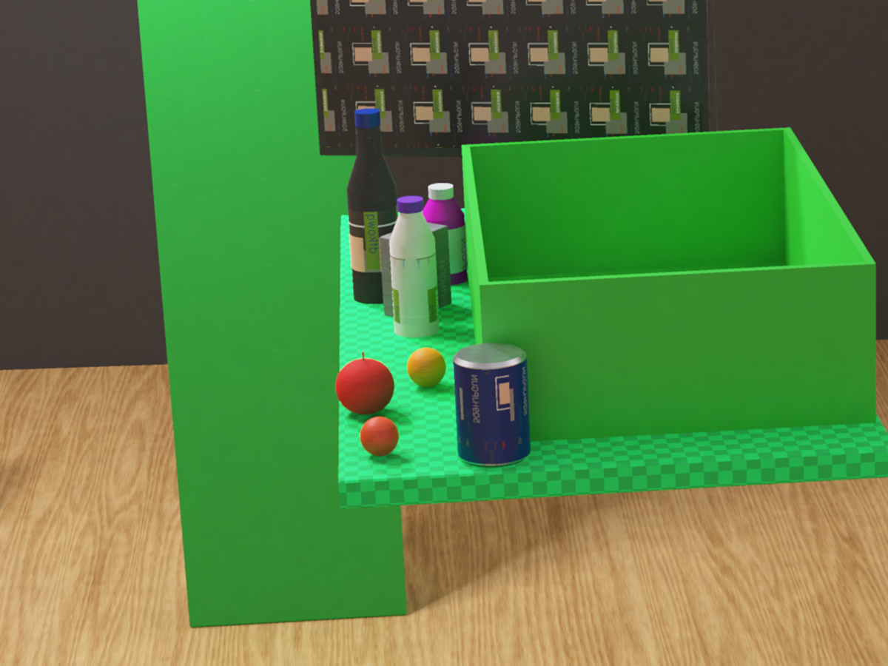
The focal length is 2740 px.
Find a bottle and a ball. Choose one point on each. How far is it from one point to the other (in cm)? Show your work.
Bottle: at (369, 207), depth ≈ 326.5 cm
Ball: at (426, 367), depth ≈ 297.0 cm
Difference in the image plane ≈ 19.9 cm
Depth difference = 326.5 - 297.0 = 29.5 cm
Total distance = √(difference in the image plane² + depth difference²) = √(19.9² + 29.5²) = 35.6 cm
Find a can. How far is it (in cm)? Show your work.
Pixel: (491, 405)
Edge pixels: (489, 343), (494, 467)
Size in pixels = √((494 - 489)² + (467 - 343)²) = 124 px
Actual size ≈ 12.5 cm
Distance = focal length · actual size / size in pixels = 2740 · 12.5 / 124 = 276.2 cm
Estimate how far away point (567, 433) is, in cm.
281.0
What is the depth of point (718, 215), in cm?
335.7
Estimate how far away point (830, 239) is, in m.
2.995
